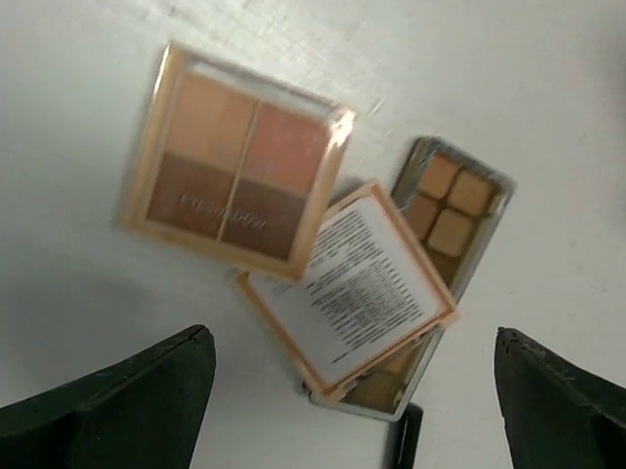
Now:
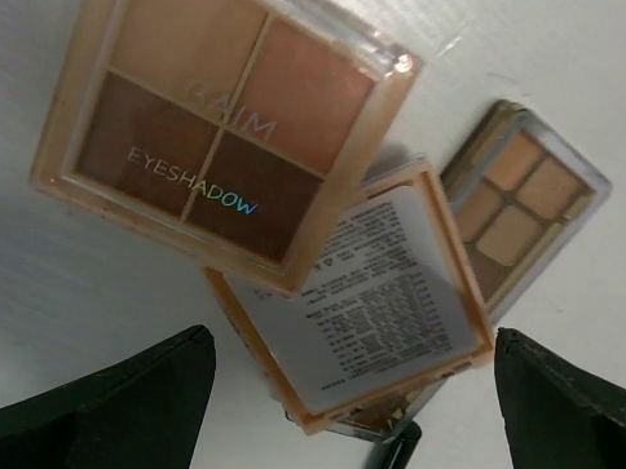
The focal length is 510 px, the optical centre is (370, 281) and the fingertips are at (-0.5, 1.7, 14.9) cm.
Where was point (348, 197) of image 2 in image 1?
[325, 210]
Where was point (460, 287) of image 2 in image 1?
[419, 265]
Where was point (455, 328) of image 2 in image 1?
[422, 298]
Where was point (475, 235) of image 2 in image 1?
[425, 234]
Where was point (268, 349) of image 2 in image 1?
[287, 334]
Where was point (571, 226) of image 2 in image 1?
[494, 218]
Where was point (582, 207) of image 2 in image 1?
[498, 203]
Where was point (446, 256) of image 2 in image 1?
[404, 244]
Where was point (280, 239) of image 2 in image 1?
[284, 244]
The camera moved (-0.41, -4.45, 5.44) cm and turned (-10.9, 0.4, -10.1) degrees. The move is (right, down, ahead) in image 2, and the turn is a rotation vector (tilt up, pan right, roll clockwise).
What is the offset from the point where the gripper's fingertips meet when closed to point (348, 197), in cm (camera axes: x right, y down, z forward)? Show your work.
In image 1: (325, 210)
Lens distortion: small
With the camera's turn undone = (325, 210) rotated by (10.9, -0.4, 10.1) degrees = (342, 100)
Shift in y = 100 - 197 = -97 px
Pixels from centre = 100 - 281 = -181 px
Depth = (focal length × move down - pixels from centre × move ahead) / shift = (510 × (-4.45) - (-181) × 5.44) / (-97) = (-2269.5 - (-984.64)) / (-97) = -1284.86 / (-97) = 13.2 cm
Right of the camera = (x - centre x) × depth / focal length = (348 - 370) × 13.2 / 510 = -0.6 cm
Down from the camera = (y - centre y) × depth / focal length = (197 - 281) × 13.2 / 510 = -2.2 cm
Offset = (right, down, depth) - fingertips = (-0.6, -2.2, 13.2) - (-0.5, 1.7, 14.9) = (-0.1, -3.9, -1.7) cm
Between the fingers? no
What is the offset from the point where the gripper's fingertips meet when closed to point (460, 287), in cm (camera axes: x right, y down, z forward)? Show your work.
In image 1: (419, 265)
Lens distortion: small
With the camera's turn undone = (419, 265) rotated by (10.9, -0.4, 10.1) degrees = (427, 176)
Shift in y = 176 - 287 = -111 px
Pixels from centre = 176 - 281 = -105 px
Depth = (focal length × move down - pixels from centre × move ahead) / shift = (510 × (-4.45) - (-105) × 5.44) / (-111) = (-2269.5 - (-571.2)) / (-111) = -1698.3 / (-111) = 15.3 cm
Right of the camera = (x - centre x) × depth / focal length = (460 - 370) × 15.3 / 510 = 2.7 cm
Down from the camera = (y - centre y) × depth / focal length = (287 - 281) × 15.3 / 510 = 0.2 cm
Offset = (right, down, depth) - fingertips = (2.7, 0.2, 15.3) - (-0.5, 1.7, 14.9) = (3.2, -1.5, 0.4) cm
Between the fingers? maybe
